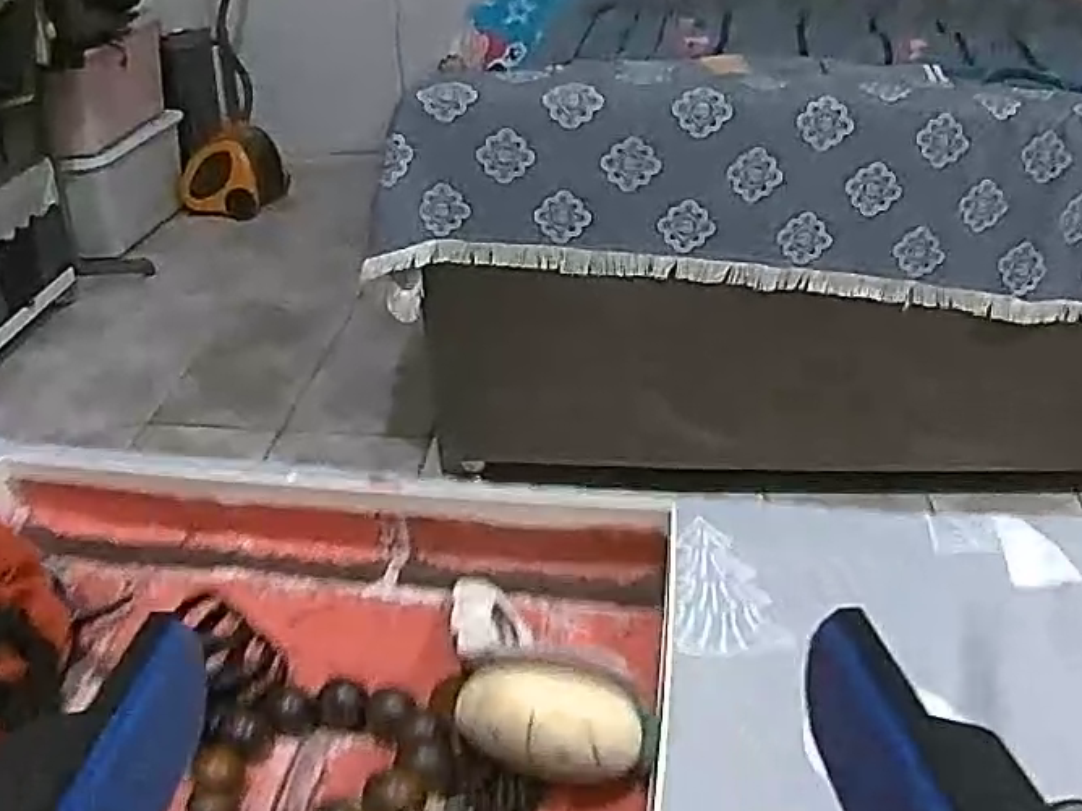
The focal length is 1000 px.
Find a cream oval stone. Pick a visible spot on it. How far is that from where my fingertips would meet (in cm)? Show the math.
Where the fingertips would meet: at (503, 648), depth: about 12.9 cm
Cream oval stone: at (548, 721), depth: about 27.9 cm
Ahead = object depth - fingertip depth = 27.9 - 12.9 = 15.0 cm
Right of the fingertips: about 1.4 cm
Down from the fingertips: about 6.5 cm
Total distance = sqrt(ahead^2 + right^2 + down^2) = sqrt(15.0^2 + 1.4^2 + 6.5^2) = 16.4 cm
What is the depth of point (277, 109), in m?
3.486
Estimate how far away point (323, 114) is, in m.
3.480
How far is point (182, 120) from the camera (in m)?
3.129
